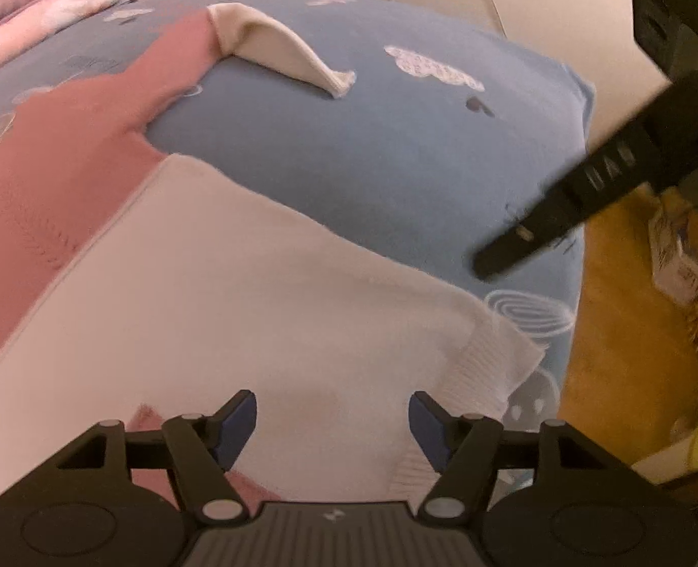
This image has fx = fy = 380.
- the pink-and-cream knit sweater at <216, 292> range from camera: 19 cm
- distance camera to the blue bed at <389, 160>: 28 cm
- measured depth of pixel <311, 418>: 17 cm
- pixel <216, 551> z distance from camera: 5 cm
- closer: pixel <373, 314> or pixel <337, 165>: pixel <373, 314>
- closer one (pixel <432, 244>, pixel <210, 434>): pixel <210, 434>
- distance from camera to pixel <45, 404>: 14 cm
